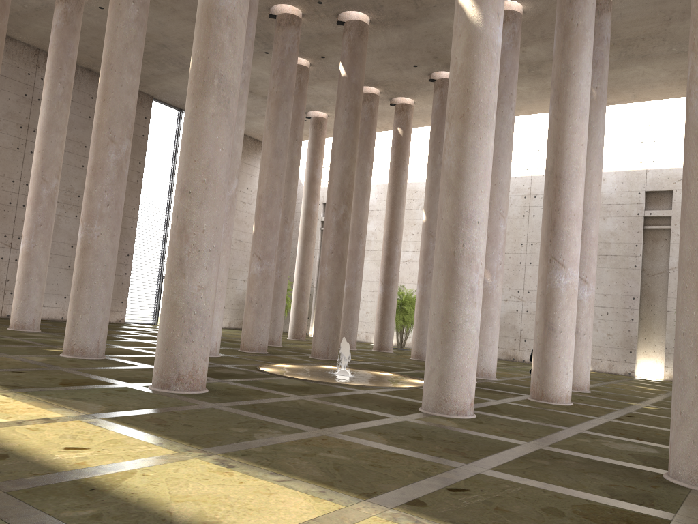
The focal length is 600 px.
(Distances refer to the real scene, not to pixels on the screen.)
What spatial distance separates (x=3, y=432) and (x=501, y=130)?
14.4 metres

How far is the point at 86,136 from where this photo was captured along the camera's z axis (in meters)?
25.4

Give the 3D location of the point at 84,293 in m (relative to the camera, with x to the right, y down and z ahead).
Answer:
(-5.31, 0.64, 12.13)

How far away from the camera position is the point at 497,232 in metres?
16.5

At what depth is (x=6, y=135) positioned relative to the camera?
22724 mm

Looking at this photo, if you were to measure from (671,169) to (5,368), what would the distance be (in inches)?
926

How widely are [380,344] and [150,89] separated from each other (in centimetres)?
1522

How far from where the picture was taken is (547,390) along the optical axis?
39.4 feet

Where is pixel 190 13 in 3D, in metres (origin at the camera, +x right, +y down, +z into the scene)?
(-5.11, -8.01, 19.48)

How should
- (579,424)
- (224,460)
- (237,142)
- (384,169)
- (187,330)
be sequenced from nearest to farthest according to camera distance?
(224,460)
(187,330)
(579,424)
(237,142)
(384,169)

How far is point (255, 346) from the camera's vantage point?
57.7 feet

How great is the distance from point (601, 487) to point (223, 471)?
3.48 meters

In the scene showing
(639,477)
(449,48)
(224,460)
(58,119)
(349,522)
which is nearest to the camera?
(349,522)

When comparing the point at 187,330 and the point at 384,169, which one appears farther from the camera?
the point at 384,169

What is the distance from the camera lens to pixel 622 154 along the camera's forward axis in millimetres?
24815

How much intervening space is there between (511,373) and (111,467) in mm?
16087

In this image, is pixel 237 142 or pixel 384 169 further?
pixel 384 169

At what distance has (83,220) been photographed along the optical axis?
12.3 metres

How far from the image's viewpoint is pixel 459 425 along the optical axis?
8370mm

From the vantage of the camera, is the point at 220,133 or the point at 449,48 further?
the point at 449,48

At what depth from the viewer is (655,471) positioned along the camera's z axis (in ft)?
21.5

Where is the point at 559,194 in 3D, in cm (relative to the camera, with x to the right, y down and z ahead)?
(431, -137, 1235)

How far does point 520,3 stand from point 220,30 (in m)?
10.9
